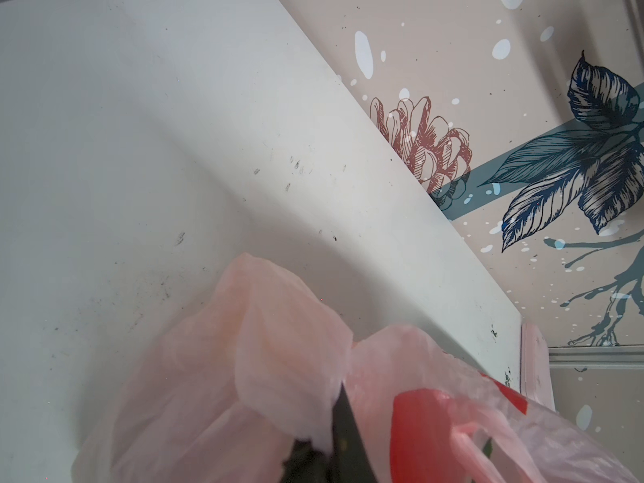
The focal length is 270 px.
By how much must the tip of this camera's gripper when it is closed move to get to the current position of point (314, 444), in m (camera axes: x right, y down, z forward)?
(-0.002, -0.003, -0.028)

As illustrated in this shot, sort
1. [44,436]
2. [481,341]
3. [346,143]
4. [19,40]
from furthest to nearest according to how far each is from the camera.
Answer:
[481,341] → [346,143] → [19,40] → [44,436]

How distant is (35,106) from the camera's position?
0.190m

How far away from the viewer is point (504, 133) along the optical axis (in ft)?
1.501

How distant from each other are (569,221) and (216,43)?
2.201 feet

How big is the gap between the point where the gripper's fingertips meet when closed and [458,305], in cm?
49.5

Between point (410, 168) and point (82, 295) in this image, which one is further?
point (410, 168)

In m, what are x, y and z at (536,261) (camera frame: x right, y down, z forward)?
(0.492, 0.042, 0.619)

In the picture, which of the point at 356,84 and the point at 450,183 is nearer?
the point at 356,84

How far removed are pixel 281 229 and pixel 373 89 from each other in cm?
32.3

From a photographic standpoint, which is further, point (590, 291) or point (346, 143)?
point (590, 291)

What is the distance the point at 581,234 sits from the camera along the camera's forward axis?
541 mm

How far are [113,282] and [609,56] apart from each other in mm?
609

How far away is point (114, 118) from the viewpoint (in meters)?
0.220

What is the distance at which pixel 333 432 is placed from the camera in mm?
70

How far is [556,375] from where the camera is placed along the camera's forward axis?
78.8 centimetres

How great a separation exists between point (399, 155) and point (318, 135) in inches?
8.85

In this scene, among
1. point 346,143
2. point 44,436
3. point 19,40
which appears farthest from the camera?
point 346,143

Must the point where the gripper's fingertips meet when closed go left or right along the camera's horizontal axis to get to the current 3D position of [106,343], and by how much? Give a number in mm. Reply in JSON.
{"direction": "left", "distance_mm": 142}

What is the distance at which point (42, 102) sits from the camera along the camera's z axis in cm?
19.3

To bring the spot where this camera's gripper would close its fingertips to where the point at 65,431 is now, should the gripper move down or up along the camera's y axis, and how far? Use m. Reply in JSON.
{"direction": "down", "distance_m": 0.054}

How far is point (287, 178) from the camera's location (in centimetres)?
32.2

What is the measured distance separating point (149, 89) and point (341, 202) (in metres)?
0.238

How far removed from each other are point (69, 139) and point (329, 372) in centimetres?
24.3

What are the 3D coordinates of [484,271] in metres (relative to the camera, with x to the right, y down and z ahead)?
(0.385, 0.065, 0.644)

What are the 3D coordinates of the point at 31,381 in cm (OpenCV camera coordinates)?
(-16.4, 7.4, 15.7)

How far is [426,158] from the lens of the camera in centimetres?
52.8
